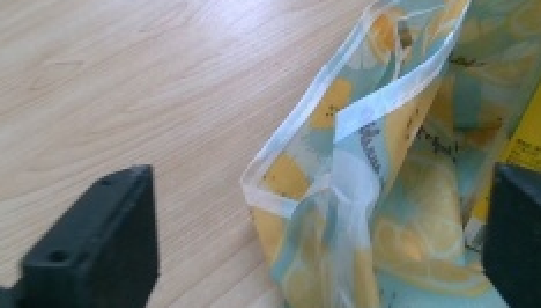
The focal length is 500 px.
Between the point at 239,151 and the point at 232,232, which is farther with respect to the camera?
the point at 239,151

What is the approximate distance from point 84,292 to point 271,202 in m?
0.146

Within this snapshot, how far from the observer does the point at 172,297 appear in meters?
0.200

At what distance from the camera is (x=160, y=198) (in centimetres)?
22.8

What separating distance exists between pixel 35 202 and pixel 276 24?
6.40 inches

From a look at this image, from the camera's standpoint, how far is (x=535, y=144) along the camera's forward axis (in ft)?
0.473

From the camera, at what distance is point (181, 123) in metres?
0.254

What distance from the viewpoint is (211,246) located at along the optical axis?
0.698 ft

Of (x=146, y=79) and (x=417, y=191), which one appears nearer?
(x=417, y=191)

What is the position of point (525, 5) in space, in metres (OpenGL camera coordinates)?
(0.091, 0.053, -0.181)

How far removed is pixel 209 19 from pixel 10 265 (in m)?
0.173

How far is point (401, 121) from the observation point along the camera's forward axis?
0.472 feet

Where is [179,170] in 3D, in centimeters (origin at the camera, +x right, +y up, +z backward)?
(-4.3, -0.8, -23.7)

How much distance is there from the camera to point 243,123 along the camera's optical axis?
0.252 m

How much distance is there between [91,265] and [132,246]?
1.8 cm

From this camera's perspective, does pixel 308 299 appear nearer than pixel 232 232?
Yes

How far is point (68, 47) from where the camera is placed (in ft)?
0.965

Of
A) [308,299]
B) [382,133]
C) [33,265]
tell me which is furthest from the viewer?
[308,299]

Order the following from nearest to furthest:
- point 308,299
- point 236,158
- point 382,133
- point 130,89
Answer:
point 382,133 → point 308,299 → point 236,158 → point 130,89

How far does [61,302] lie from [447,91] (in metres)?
0.195

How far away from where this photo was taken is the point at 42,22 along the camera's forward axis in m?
0.310

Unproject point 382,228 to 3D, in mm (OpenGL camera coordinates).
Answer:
(47, -31, -211)

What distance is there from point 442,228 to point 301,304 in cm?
6.9
